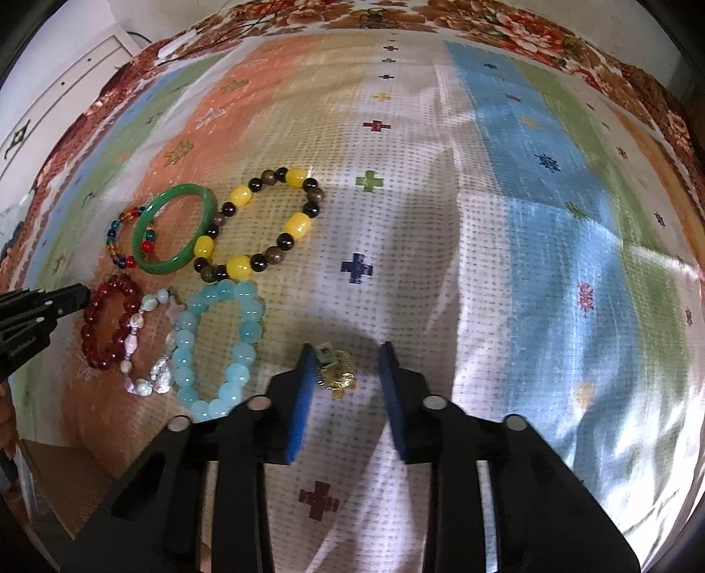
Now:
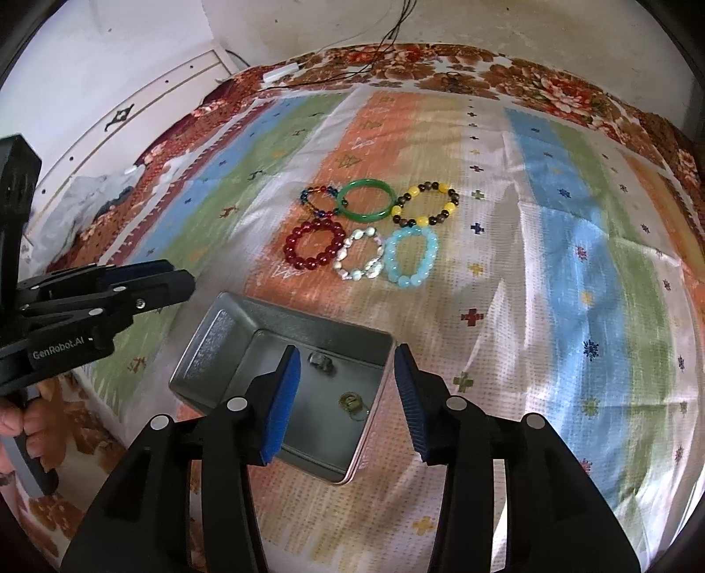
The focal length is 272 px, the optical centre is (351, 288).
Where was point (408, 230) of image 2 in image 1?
[212, 292]
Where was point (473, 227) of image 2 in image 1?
[346, 267]
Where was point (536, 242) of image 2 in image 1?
[495, 290]
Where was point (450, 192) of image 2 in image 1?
[308, 185]
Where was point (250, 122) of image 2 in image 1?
[122, 114]
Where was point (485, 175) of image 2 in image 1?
[392, 137]
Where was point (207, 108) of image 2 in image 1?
[99, 103]
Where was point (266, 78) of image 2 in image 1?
[161, 53]
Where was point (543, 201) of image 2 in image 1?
[513, 183]
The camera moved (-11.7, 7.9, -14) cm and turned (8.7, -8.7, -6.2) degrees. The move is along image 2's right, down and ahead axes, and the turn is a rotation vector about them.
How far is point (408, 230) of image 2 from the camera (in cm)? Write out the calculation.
In image 1: (212, 292)
Lens distortion: too large to triangulate
Depth by eye: about 28.6 cm
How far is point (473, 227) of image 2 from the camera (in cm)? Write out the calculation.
In image 1: (346, 267)
Lens distortion: too large to triangulate
Depth by eye: about 27.4 cm
